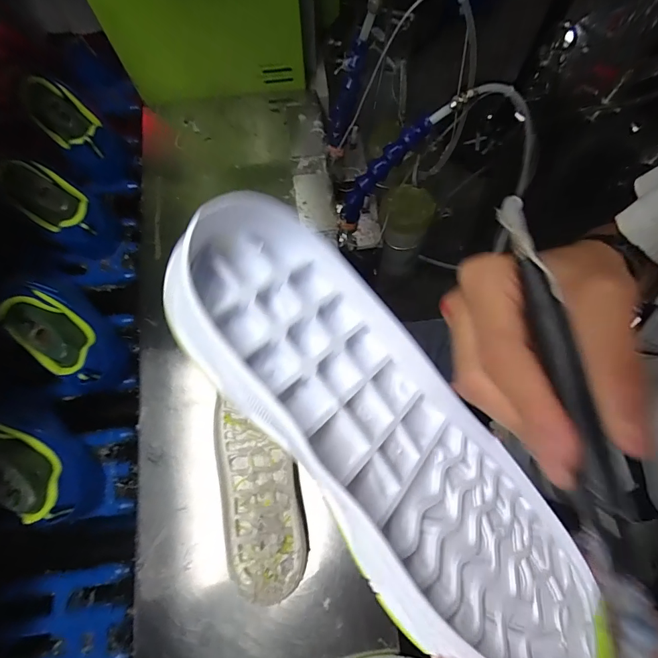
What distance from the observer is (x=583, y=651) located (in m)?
0.164

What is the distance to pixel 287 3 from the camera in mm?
439

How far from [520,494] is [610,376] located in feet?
0.284

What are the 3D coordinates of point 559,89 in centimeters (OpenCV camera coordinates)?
(44.7, -46.5, 74.9)

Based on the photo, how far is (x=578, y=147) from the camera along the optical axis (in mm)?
788

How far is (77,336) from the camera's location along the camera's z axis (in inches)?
16.41

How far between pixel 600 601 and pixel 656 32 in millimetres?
1057

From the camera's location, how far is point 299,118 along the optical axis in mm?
531

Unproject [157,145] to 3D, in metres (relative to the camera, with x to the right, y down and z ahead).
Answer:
(-0.225, -0.241, 0.508)

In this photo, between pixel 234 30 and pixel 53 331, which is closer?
pixel 53 331

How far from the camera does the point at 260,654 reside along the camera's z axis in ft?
1.170

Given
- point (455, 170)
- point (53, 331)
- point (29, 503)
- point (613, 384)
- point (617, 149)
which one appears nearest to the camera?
point (613, 384)

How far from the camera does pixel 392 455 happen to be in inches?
6.43

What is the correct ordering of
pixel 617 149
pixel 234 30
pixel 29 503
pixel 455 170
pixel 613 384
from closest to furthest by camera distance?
pixel 613 384
pixel 29 503
pixel 234 30
pixel 617 149
pixel 455 170

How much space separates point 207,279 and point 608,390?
0.526ft

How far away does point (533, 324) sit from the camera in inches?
6.11

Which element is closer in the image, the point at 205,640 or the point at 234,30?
the point at 205,640

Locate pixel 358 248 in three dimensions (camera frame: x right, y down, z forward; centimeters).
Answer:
(4.0, -11.1, 53.3)

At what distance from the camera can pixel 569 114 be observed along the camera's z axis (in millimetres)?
763

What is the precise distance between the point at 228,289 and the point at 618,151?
3.082 feet

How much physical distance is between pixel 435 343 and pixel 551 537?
388 millimetres

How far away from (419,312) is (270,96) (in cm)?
72.2

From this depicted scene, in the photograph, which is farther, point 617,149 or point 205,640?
point 617,149
